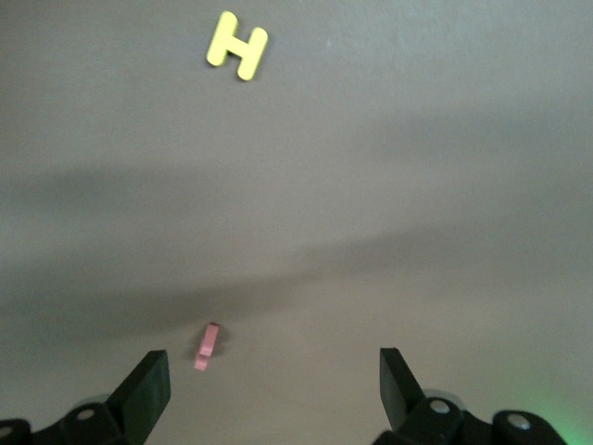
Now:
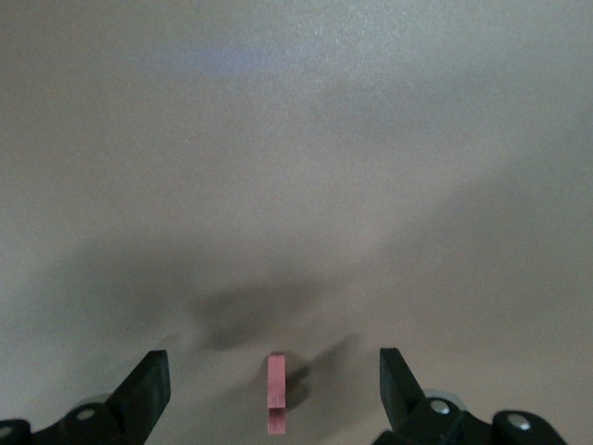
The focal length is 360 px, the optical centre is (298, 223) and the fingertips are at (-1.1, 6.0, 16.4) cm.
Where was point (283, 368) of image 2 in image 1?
[217, 332]
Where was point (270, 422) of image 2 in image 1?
[197, 361]
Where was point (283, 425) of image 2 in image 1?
[205, 363]
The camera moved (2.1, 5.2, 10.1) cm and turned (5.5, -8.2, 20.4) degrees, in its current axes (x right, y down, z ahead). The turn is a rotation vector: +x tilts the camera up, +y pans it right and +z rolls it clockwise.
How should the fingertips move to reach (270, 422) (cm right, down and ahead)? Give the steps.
Same point in image 1: (197, 361)
Lens distortion: small
With the camera's turn undone = (197, 361) rotated by (-5.5, 8.2, -20.4) degrees = (308, 417)
Shift in x = 308 - 270 = 38 px
Pixels from centre = 308 - 298 = 10 px
Depth = (focal length · move right - pixels from centre · move ahead) / shift = (360 · 2.1 - 10 · 10.1) / 38 = (756 - 101) / 38 = 655 / 38 = 17.2 cm
Right of the camera = (x - centre x) · depth / focal length = (270 - 298) · 17.2 / 360 = -1.3 cm
Down from the camera = (y - centre y) · depth / focal length = (422 - 223) · 17.2 / 360 = 9.5 cm
Offset = (right, down, depth) - fingertips = (-1.3, 9.5, 17.2) - (-1.1, 6.0, 16.4) = (-0.2, 3.5, 0.8) cm
Between the fingers? no
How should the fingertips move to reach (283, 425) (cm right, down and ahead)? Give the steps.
Same point in image 1: (205, 363)
Lens distortion: small
With the camera's turn undone = (205, 363) rotated by (-5.5, 8.2, -20.4) degrees = (316, 417)
Shift in x = 316 - 283 = 33 px
Pixels from centre = 316 - 298 = 18 px
Depth = (focal length · move right - pixels from centre · move ahead) / shift = (360 · 2.1 - 18 · 10.1) / 33 = (756 - 181.8) / 33 = 574.2 / 33 = 17.4 cm
Right of the camera = (x - centre x) · depth / focal length = (283 - 298) · 17.4 / 360 = -0.7 cm
Down from the camera = (y - centre y) · depth / focal length = (425 - 223) · 17.4 / 360 = 9.8 cm
Offset = (right, down, depth) - fingertips = (-0.7, 9.8, 17.4) - (-1.1, 6.0, 16.4) = (0.4, 3.8, 1.0) cm
Between the fingers? no
